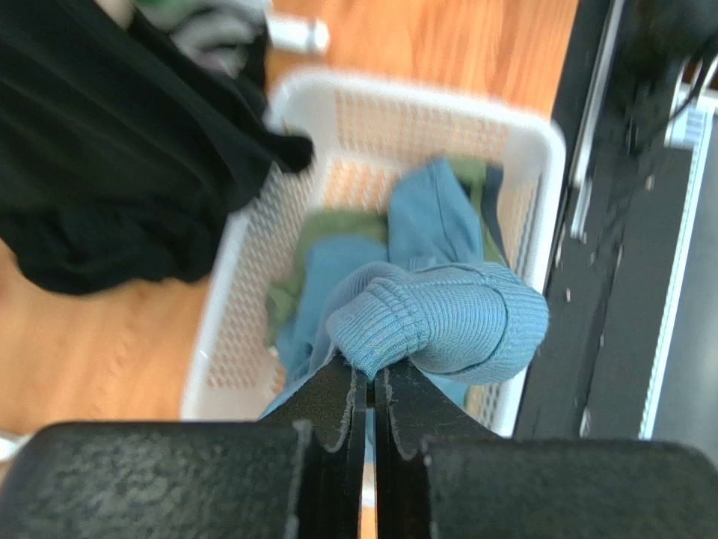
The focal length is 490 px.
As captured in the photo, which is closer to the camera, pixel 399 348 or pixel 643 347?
pixel 399 348

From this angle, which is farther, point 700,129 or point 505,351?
point 700,129

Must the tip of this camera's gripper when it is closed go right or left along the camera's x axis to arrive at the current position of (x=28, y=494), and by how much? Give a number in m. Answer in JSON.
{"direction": "left", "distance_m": 0.026}

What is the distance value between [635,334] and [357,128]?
1.149 ft

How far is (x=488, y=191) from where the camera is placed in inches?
18.66

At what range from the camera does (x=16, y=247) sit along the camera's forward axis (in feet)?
1.722

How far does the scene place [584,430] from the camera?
18.40 inches

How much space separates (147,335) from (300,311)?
202 mm

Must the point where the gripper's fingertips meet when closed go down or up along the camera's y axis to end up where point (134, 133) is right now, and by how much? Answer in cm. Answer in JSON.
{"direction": "up", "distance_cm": 9.7}

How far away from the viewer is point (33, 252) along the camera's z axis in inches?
20.04

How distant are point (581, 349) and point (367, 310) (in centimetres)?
44.3

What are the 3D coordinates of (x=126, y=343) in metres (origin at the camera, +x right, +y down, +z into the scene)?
(-0.247, 0.079, 0.523)

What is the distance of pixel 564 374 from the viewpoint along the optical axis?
1.578 feet

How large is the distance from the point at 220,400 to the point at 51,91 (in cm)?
28.8

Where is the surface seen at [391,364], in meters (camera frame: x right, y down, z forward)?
(0.007, 0.020, 0.105)

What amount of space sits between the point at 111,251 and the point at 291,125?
0.682 ft

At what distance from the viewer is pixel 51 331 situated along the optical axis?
1.746ft

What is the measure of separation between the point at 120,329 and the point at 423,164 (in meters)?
0.369

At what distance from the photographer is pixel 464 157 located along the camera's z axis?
475 millimetres

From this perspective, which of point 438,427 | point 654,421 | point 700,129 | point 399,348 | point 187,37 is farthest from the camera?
point 700,129

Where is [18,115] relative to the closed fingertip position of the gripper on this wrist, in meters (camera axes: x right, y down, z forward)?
(-0.177, -0.098, 0.101)

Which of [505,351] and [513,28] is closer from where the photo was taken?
[505,351]

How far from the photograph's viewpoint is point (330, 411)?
8.0cm

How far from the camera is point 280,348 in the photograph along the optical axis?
0.435m

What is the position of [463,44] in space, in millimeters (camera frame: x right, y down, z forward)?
(120, -257, 552)

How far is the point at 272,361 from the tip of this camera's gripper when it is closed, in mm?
371

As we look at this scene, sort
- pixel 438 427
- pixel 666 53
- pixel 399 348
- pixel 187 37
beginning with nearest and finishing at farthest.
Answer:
pixel 438 427
pixel 399 348
pixel 187 37
pixel 666 53
